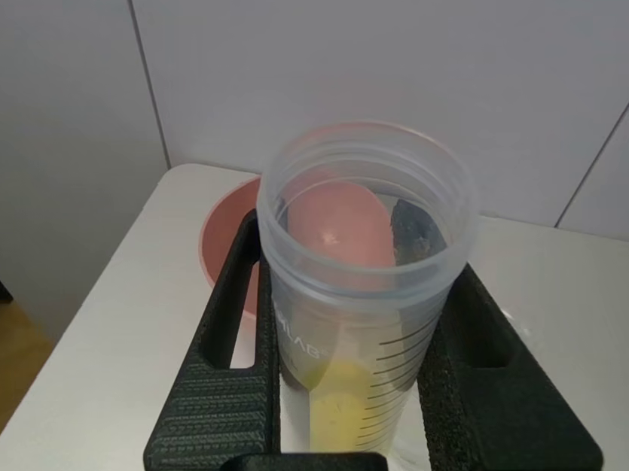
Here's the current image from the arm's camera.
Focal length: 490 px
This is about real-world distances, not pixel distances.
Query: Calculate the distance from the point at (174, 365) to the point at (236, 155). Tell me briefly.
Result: Roughly 22 centimetres.
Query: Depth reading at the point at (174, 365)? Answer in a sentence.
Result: That's 37 centimetres.
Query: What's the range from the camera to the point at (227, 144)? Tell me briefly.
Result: 49 centimetres.
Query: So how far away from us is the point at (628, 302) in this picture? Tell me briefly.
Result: 42 centimetres, roughly.
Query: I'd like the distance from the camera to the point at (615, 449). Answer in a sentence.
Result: Its depth is about 34 centimetres.
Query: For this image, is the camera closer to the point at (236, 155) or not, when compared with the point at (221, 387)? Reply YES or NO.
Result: NO
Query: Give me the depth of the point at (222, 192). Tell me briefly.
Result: Roughly 49 centimetres.
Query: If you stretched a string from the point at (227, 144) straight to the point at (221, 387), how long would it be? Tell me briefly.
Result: 44 centimetres
